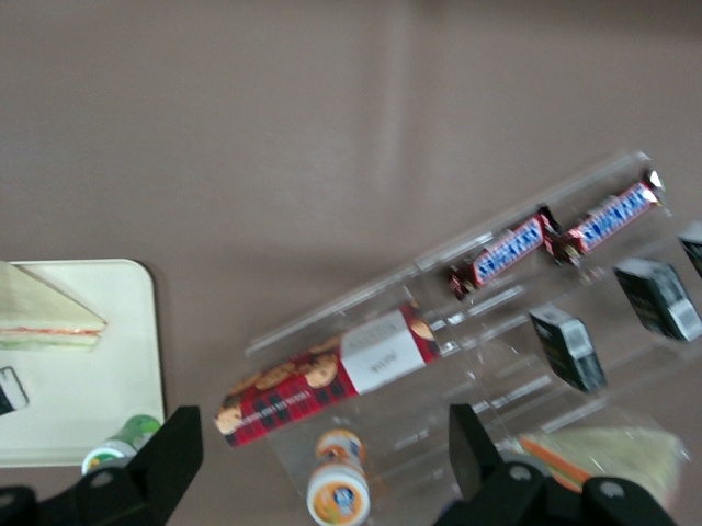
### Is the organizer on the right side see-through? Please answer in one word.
Yes

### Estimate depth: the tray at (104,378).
53.8 cm

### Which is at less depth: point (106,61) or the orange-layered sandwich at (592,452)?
the orange-layered sandwich at (592,452)

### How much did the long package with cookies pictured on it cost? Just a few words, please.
Can't tell from the photo

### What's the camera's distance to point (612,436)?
37.2 cm

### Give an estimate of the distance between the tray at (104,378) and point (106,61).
39.1 cm

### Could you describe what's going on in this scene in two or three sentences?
A plain brownish-grey surface holds a pale tray on the left and a clear divided organizer on the right. The pale tray has a sandwich, a green-labelled bottle and a dark item, while the organizer area holds two candy bars, a cookie package, small dark boxes, a white-capped bottle and a wrapped sandwich. Black gripper parts show along the bottom edge.

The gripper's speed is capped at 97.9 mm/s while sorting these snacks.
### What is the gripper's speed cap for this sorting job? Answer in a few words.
97.9 mm/s

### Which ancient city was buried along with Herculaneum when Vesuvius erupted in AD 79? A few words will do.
Pompeii

